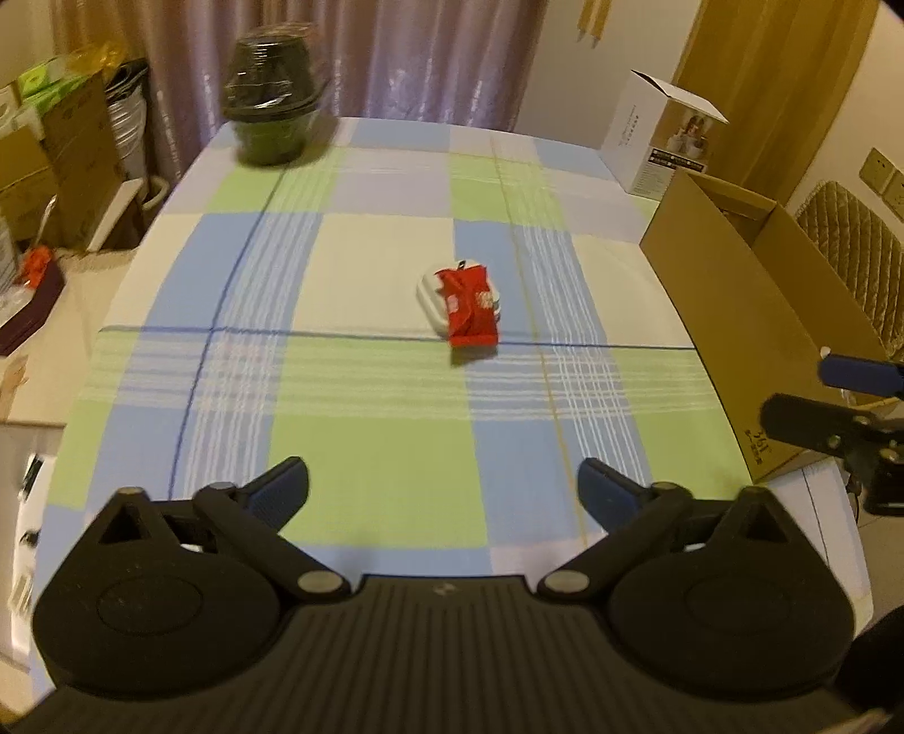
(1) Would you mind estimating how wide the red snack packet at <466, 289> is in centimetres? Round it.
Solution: 4 centimetres
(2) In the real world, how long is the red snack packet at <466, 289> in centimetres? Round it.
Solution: 6 centimetres
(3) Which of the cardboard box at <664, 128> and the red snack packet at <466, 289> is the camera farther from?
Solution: the cardboard box
